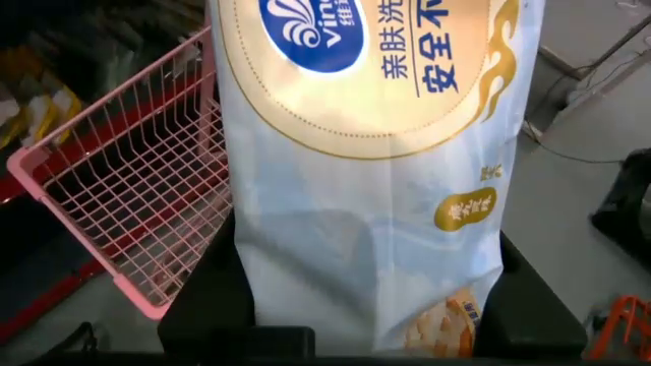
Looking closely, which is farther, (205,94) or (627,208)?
(627,208)

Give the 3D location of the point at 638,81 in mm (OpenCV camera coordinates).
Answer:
(1752, -559, 1839)

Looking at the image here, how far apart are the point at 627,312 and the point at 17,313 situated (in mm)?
1959

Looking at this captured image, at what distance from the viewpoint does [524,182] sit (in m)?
1.445

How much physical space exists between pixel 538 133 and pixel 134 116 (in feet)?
5.412

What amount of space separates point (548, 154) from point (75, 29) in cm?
178.1

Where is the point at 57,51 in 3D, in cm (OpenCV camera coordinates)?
(-56.0, -28.6, 73.5)

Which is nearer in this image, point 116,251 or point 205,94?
point 205,94

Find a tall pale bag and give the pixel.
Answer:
(356, 234)

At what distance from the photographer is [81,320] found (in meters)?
1.010

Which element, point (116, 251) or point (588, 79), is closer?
point (116, 251)

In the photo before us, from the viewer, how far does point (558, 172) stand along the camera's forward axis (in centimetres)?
149.9

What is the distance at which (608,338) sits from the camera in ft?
3.844

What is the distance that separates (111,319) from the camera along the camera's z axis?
102.6 cm

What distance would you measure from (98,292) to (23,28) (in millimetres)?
733

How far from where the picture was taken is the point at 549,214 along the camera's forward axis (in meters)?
1.401

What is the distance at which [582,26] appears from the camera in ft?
6.851

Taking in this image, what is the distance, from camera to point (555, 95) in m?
1.753
